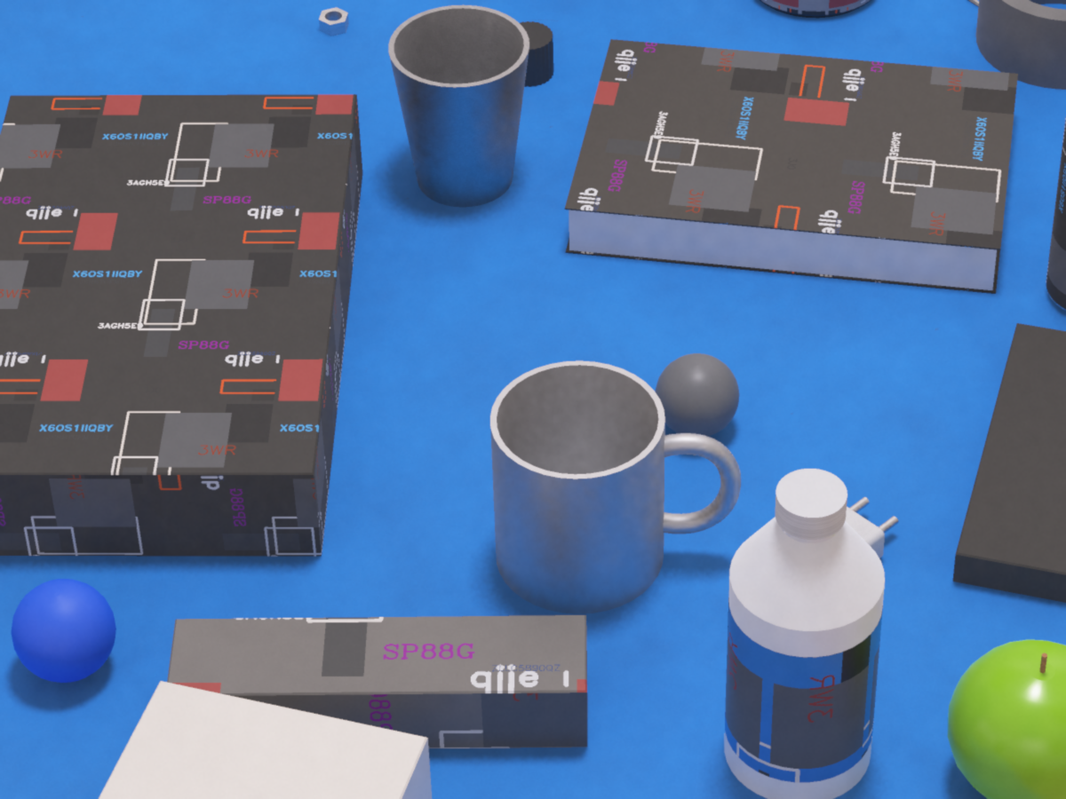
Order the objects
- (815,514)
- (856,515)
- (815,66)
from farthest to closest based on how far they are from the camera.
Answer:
(815,66) > (856,515) > (815,514)

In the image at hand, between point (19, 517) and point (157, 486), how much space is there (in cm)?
7.3

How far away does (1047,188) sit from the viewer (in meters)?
1.68

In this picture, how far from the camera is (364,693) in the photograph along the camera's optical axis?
1353mm

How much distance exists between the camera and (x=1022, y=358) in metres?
1.54

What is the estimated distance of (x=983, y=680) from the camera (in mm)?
1315

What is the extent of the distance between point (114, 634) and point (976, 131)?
57.5 cm

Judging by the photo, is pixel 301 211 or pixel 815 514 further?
pixel 301 211

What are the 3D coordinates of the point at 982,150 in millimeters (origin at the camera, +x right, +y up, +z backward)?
(248, 137, -1652)

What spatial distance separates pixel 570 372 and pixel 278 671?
206mm

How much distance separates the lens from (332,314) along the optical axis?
152.6cm

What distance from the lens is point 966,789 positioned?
1.35m

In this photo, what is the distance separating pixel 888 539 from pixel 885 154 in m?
0.27

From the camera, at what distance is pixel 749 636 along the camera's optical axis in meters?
1.29

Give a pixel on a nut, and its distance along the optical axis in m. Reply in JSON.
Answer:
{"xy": [333, 21], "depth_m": 1.797}

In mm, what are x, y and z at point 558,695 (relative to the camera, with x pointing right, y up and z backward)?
(11, -133, -1352)

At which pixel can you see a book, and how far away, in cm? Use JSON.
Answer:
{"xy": [795, 165], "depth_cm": 164.6}

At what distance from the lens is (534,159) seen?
1706 mm
